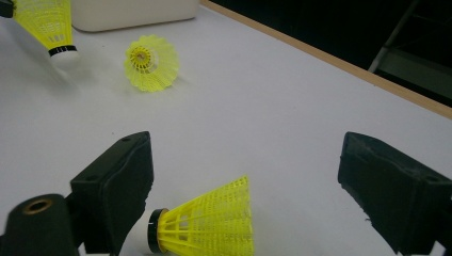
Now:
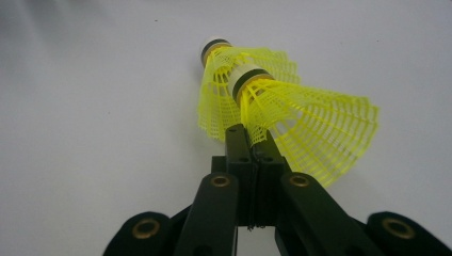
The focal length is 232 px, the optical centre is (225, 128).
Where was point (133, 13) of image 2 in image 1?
[88, 42]
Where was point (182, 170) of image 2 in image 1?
[117, 102]
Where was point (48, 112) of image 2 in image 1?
[31, 82]
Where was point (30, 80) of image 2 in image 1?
[17, 69]
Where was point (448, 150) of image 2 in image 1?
[265, 93]
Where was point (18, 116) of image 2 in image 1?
[10, 84]
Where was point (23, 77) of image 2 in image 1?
[12, 68]
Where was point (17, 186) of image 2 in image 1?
[11, 110]
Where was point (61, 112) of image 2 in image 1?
[39, 82]
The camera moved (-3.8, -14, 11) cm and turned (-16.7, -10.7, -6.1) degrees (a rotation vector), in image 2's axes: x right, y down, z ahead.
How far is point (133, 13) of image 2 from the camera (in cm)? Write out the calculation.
Match in image 1: (88, 42)
Lens distortion: small
Corrected for the turn = (88, 42) rotated by (16.7, 10.7, 6.1) degrees = (138, -48)
Shift in y = -48 − 13 = -61 px
Pixels from centre = -48 − 128 = -176 px
Depth = (focal length × move down − pixels from centre × move ahead) ÷ shift = (232 × (-14) − (-176) × 11) ÷ (-61) = (-3248 − (-1936)) ÷ (-61) = -1312 ÷ (-61) = 21.5 cm
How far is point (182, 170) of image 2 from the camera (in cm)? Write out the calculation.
Match in image 1: (117, 102)
Lens distortion: small
Corrected for the turn = (117, 102) rotated by (16.7, 10.7, 6.1) degrees = (167, 24)
Shift in y = 24 − 170 = -146 px
Pixels from centre = 24 − 128 = -104 px
Depth = (focal length × move down − pixels from centre × move ahead) ÷ shift = (232 × (-14) − (-104) × 11) ÷ (-146) = (-3248 − (-1144)) ÷ (-146) = -2104 ÷ (-146) = 14.4 cm
